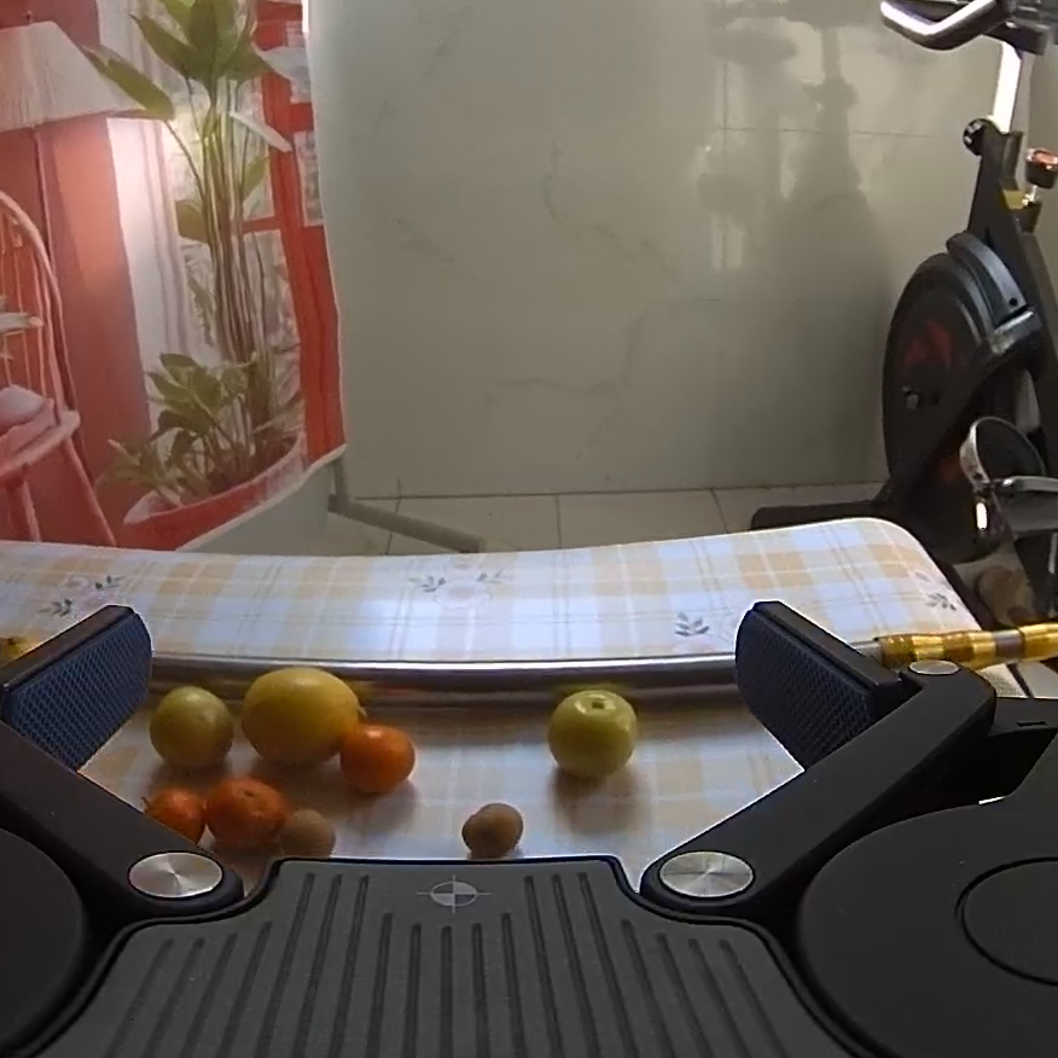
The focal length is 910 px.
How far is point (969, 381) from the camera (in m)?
1.056
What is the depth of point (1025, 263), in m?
0.959
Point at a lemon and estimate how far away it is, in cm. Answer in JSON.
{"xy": [301, 716], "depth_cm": 44.0}
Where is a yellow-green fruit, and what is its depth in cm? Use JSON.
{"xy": [192, 725], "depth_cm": 44.1}
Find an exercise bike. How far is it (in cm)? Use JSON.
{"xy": [987, 330], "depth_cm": 104.3}
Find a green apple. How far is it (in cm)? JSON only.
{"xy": [591, 734], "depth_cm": 42.3}
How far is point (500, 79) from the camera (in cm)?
139.3
